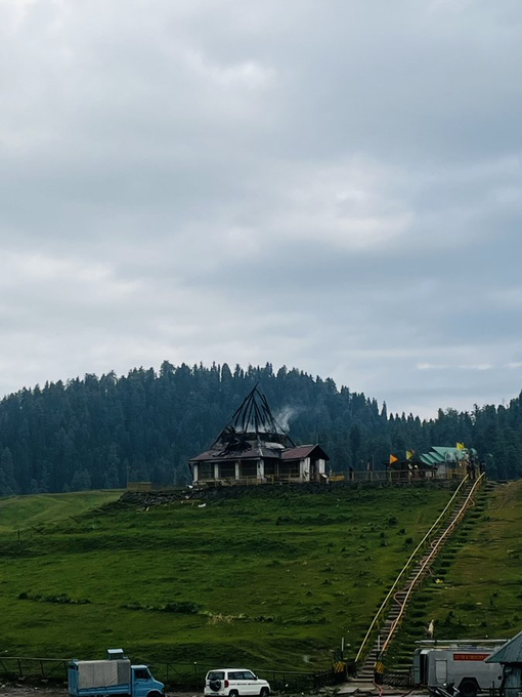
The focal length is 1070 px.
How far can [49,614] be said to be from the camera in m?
68.4

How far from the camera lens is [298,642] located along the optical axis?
5825 centimetres

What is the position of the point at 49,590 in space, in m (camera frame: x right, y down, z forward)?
(-14.78, 16.92, 74.88)

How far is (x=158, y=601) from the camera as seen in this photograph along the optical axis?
226 feet

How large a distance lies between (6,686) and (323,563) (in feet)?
94.0

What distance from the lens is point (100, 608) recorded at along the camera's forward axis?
225ft

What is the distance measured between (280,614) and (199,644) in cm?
883

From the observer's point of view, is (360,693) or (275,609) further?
(275,609)

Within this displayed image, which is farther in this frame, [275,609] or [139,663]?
[275,609]

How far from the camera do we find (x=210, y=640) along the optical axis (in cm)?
5825

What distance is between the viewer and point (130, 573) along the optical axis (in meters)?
77.6

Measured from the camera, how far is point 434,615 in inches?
2475

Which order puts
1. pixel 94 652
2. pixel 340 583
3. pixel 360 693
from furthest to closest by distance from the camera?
pixel 340 583 > pixel 94 652 > pixel 360 693

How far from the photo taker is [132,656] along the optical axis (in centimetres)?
5612

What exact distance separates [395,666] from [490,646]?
227 inches

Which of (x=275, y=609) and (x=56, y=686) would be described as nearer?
(x=56, y=686)

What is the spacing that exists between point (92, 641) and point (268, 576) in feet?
55.2

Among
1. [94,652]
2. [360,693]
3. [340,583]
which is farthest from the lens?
[340,583]

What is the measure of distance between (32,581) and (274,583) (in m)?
19.1

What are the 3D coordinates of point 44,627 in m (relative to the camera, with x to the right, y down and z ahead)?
(-13.16, 16.96, 65.12)

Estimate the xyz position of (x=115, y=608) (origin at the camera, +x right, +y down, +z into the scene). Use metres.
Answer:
(-9.29, 16.53, 68.25)

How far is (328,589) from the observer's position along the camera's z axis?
69750 millimetres

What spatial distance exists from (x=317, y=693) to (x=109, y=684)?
31.6 ft
